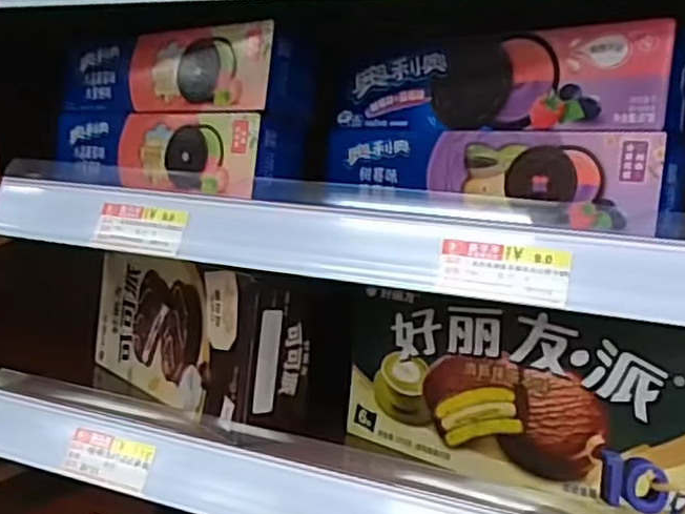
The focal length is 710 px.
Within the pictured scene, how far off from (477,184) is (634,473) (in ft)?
0.565

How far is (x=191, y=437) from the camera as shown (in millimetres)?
447

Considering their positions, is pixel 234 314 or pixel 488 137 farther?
pixel 234 314

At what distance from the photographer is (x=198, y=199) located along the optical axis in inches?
16.98

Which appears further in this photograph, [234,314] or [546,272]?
[234,314]

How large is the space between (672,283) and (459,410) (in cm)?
14.9

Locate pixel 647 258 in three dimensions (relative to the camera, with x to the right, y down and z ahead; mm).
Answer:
(146, 0, 344)

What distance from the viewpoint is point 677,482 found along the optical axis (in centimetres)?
35.4

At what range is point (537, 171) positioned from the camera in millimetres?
383

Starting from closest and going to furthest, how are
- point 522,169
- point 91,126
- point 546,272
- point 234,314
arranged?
1. point 546,272
2. point 522,169
3. point 234,314
4. point 91,126

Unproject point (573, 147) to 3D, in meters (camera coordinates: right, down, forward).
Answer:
(0.120, -0.057, 0.372)

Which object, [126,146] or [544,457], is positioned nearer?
[544,457]

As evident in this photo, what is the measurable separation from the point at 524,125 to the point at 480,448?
189 millimetres

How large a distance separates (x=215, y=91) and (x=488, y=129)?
6.55 inches

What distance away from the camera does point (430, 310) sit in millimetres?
446

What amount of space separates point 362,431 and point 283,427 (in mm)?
59

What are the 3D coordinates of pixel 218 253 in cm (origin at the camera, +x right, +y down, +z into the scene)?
(-7.3, -0.2, 41.1)

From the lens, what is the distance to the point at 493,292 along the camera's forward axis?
35.4 centimetres

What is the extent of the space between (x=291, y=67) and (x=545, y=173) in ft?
0.534

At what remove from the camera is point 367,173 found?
0.450 m

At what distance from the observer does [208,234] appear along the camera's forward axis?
417 millimetres

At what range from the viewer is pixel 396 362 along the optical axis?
1.509 feet

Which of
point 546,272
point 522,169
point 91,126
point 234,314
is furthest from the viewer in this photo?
point 91,126
